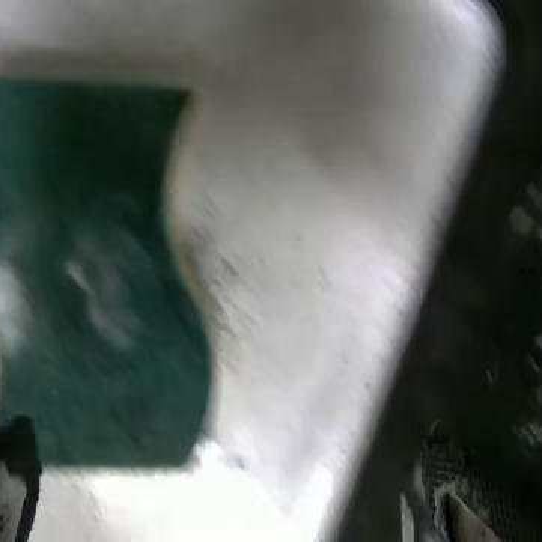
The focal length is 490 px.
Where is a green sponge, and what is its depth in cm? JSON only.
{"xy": [71, 271], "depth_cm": 13.8}
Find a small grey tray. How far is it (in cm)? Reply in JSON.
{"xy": [350, 211], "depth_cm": 16.5}
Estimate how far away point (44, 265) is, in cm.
13.7
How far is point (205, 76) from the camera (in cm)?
15.5
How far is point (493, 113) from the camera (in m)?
0.162
